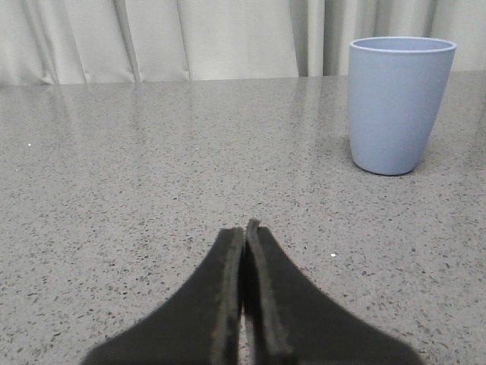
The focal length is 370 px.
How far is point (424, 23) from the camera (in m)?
0.666
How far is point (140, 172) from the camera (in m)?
0.339
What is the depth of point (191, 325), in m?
0.066
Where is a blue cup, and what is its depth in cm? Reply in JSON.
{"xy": [399, 105], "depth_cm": 28.2}
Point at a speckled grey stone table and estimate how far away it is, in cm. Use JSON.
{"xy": [152, 175], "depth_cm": 33.4}
